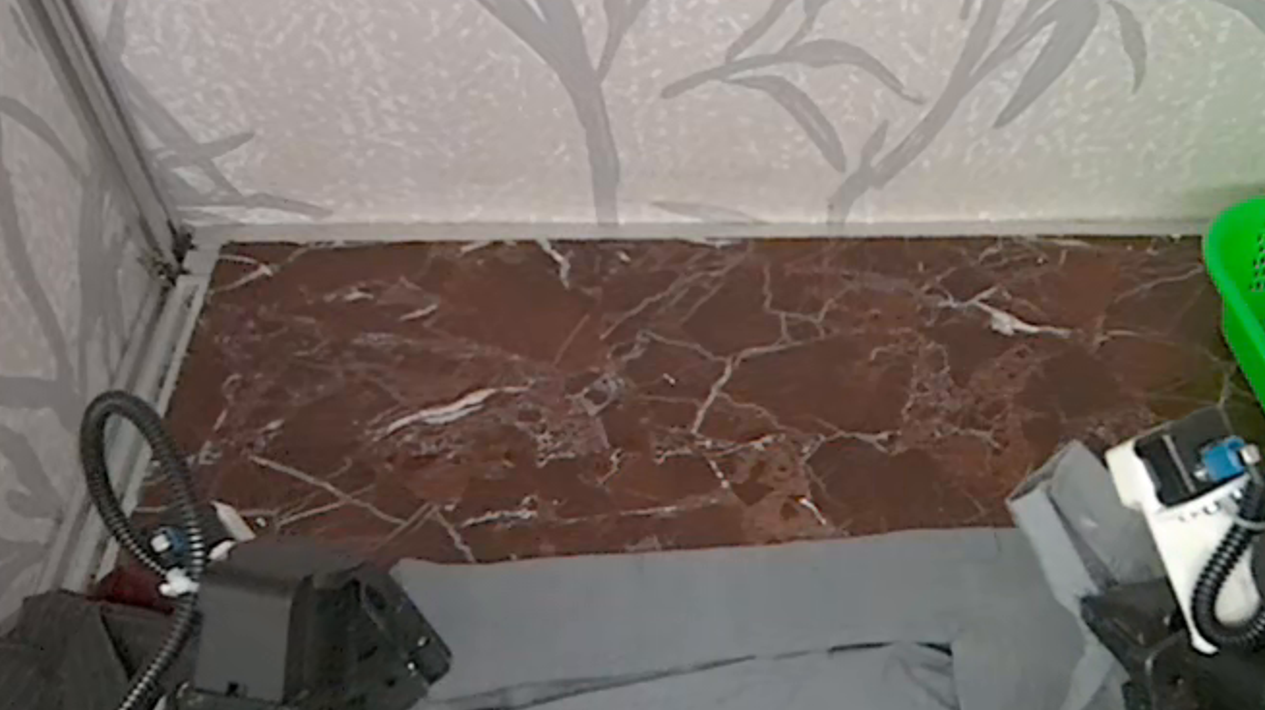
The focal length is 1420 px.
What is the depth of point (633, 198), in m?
1.272
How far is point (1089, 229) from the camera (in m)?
1.260
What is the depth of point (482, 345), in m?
1.172
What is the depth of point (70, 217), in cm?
115.2
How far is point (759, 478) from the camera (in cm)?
109.3
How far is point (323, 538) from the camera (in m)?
1.061
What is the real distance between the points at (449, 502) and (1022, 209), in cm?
56.8
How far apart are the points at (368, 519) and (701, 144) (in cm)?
42.0
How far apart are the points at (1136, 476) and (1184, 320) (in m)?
0.632
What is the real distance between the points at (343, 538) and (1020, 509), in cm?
58.6
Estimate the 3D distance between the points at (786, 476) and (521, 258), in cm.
32.6
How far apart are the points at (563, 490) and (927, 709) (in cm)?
32.6
